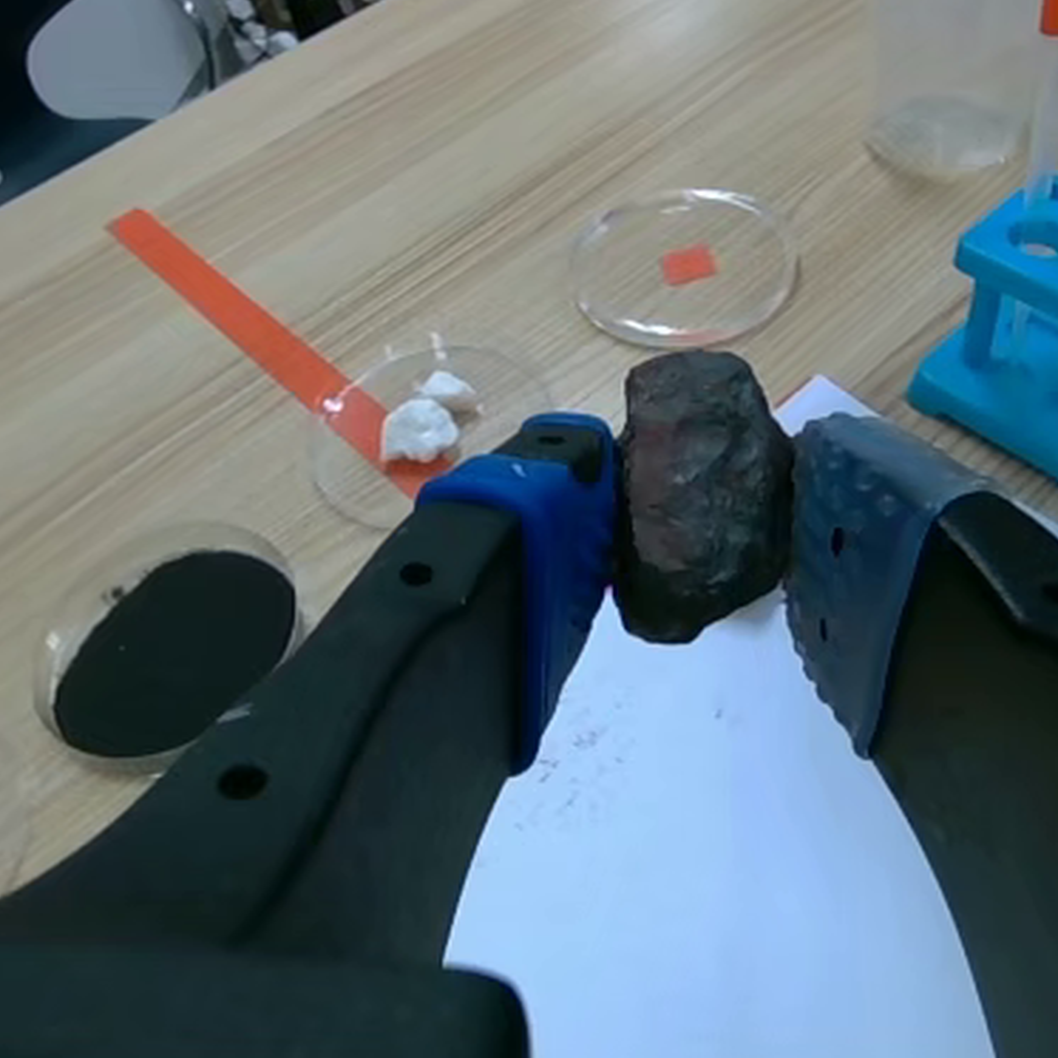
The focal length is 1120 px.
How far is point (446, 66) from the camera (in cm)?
58.7
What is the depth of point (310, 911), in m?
0.073
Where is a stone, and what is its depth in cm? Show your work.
Location: (702, 449)
Opposite edges: (701, 629), (708, 354)
Size in the image = sqrt((708 - 701)^2 + (629 - 354)^2) = 275 px
Actual size: about 3.8 cm
Distance = focal length * actual size / size in the image = 1120 * 3.8 / 275 = 15.5 cm
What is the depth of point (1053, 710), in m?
0.094
